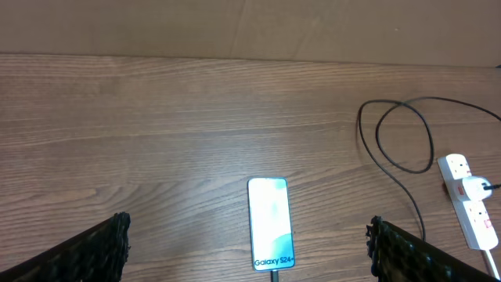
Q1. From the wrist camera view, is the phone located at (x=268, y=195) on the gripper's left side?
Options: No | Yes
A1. No

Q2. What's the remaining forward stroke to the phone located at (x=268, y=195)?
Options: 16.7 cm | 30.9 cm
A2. 30.9 cm

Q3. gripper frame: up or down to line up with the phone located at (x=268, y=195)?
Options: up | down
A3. down

